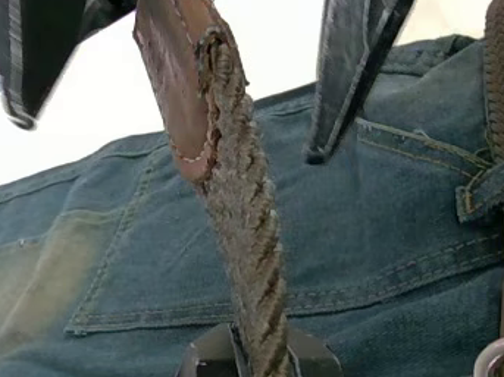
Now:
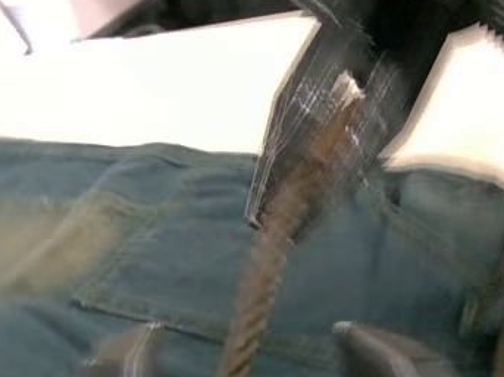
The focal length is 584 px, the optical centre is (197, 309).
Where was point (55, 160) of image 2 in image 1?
[23, 197]
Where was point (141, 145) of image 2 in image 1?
[98, 151]
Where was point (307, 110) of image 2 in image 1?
moved
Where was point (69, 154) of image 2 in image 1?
[35, 186]
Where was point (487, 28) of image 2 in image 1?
out of view
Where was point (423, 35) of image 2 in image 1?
out of view
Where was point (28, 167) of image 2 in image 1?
[1, 214]
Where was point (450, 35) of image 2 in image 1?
out of view
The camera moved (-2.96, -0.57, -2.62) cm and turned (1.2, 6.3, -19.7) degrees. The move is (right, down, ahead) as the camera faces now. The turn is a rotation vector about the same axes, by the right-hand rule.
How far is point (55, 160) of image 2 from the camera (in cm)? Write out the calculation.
In image 1: (23, 197)
Lens distortion: small
With the camera's turn undone = (23, 197) rotated by (-1.2, -6.3, 19.7) degrees = (1, 141)
Disparity in x = 1 − 55 = -54 px
Pixels from centre = 1 − 197 = -196 px
Depth = (focal length × move right − pixels from centre × move ahead) / disparity = (584 × (-2.96) − (-196) × (-2.62)) / (-54) = (-1728.64 − 513.52) / (-54) = -2242.16 / (-54) = 41.5 cm
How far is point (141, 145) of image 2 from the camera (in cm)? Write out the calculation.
In image 1: (98, 151)
Lens distortion: small
With the camera's turn undone = (98, 151) rotated by (-1.2, -6.3, 19.7) degrees = (91, 125)
Disparity in x = 91 − 141 = -50 px
Pixels from centre = 91 − 197 = -106 px
Depth = (focal length × move right − pixels from centre × move ahead) / disparity = (584 × (-2.96) − (-106) × (-2.62)) / (-50) = (-1728.64 − 277.72) / (-50) = -2006.36 / (-50) = 40.1 cm
